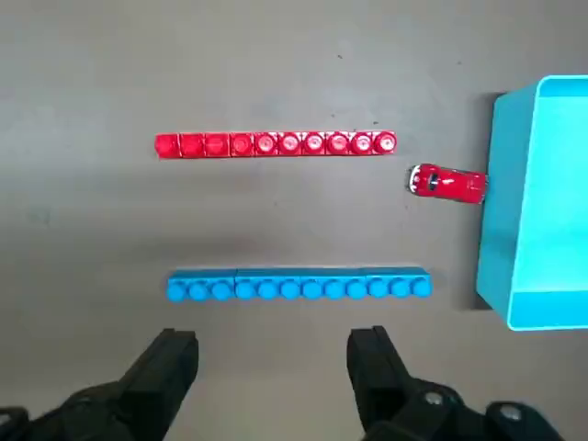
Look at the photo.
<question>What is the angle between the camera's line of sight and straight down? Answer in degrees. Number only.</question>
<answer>11</answer>
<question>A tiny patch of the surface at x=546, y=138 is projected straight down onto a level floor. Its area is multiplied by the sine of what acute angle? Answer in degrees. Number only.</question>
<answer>89</answer>
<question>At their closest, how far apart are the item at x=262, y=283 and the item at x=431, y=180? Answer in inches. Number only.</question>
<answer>4.1</answer>
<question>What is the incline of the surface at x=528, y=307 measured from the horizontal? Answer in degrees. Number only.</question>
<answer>85</answer>
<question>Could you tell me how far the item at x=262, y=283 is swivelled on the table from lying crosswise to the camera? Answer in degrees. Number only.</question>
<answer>0</answer>
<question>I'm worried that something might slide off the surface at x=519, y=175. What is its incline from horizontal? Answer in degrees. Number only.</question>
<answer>81</answer>
